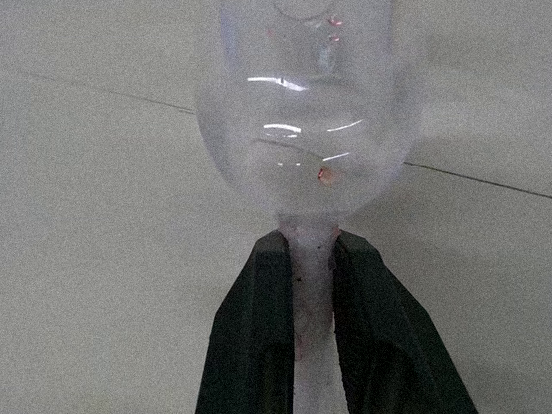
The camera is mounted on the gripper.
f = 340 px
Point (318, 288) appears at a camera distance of 83 mm.
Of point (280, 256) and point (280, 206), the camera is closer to point (280, 256).
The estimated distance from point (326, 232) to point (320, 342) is 27 mm.
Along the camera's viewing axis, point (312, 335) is 83 mm out.
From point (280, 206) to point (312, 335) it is 35 mm.
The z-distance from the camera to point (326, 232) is 86 mm.
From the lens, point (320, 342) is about 83 mm away.
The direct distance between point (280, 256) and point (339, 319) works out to 20 mm.
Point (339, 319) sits 76 mm from the camera.
